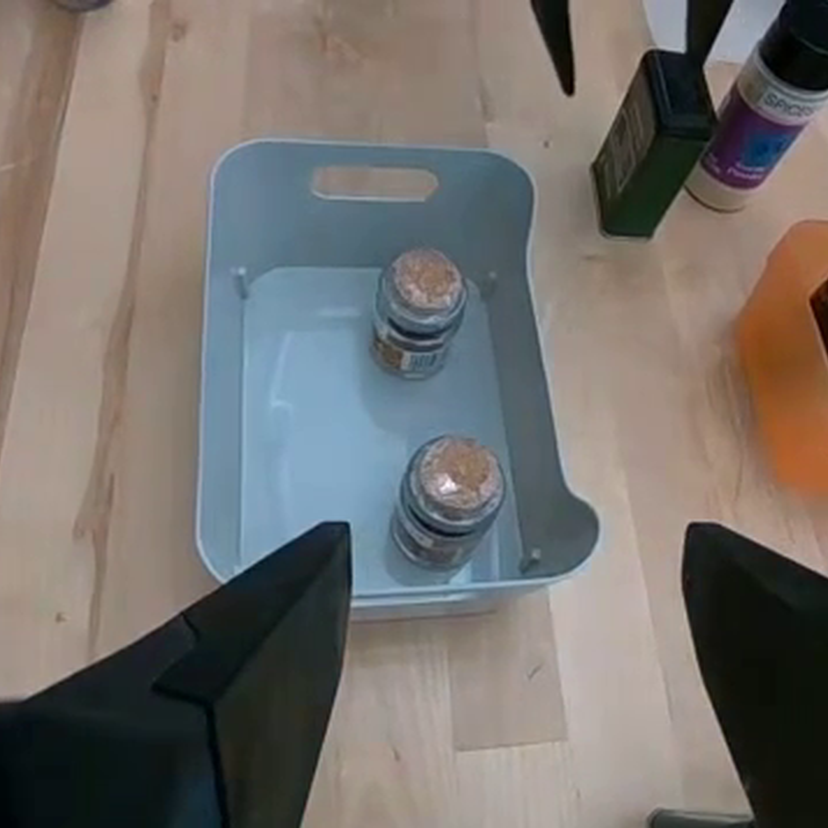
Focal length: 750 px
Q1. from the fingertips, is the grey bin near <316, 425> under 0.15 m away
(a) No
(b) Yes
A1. a

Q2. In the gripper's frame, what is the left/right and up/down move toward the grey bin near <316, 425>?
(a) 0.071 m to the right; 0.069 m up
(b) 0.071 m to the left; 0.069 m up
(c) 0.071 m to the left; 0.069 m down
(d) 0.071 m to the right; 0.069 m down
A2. c

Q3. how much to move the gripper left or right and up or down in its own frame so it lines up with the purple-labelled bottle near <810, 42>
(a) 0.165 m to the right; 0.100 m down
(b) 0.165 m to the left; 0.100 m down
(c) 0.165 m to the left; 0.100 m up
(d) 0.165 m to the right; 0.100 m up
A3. d

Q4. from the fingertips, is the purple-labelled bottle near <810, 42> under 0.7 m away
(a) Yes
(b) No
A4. a

